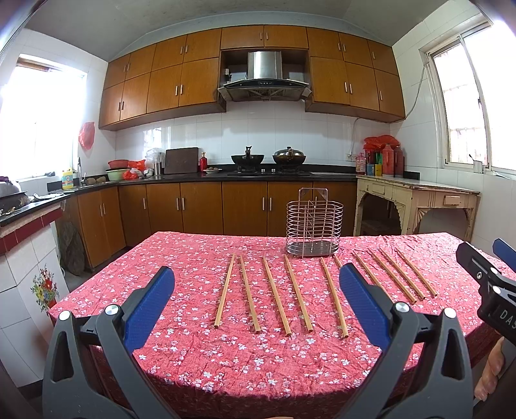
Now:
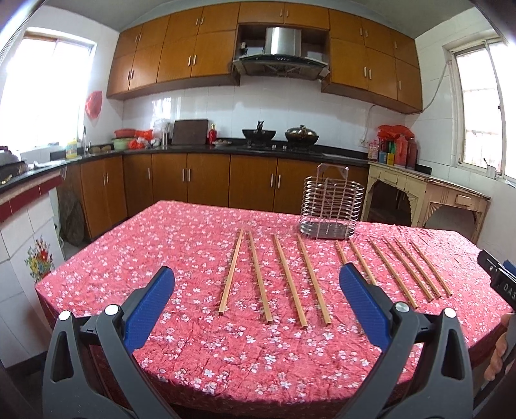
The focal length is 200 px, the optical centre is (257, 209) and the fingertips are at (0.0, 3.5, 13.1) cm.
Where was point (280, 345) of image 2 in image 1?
[267, 350]
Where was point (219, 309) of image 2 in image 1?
[215, 323]
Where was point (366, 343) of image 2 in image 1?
[347, 345]
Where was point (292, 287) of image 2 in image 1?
[278, 302]
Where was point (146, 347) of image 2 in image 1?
[154, 357]
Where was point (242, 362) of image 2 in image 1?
[235, 365]
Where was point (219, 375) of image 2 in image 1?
[216, 376]
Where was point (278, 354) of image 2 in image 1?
[265, 357]
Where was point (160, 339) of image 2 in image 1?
[166, 350]
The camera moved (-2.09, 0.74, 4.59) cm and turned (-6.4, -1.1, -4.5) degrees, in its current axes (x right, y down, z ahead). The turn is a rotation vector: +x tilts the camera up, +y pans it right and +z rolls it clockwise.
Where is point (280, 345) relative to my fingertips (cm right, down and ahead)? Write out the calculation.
In image 1: (267, 350)
Lens distortion: too large to triangulate
Depth by eye ~ 18.0 cm
Right of the camera ~ 2.5 cm
Down from the camera ~ 14.8 cm
Offset = (right, down, depth) - fingertips = (2.5, 14.8, 18.0) - (0.0, 3.5, 13.1) = (2.5, 11.3, 4.9) cm
Between the fingers? no
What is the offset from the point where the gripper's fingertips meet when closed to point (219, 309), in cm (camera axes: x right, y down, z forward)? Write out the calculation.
In image 1: (215, 323)
Lens distortion: too large to triangulate
Depth by eye ~ 22.2 cm
Right of the camera ~ -4.7 cm
Down from the camera ~ 12.3 cm
Offset = (right, down, depth) - fingertips = (-4.7, 12.3, 22.2) - (0.0, 3.5, 13.1) = (-4.7, 8.8, 9.1) cm
Between the fingers? no
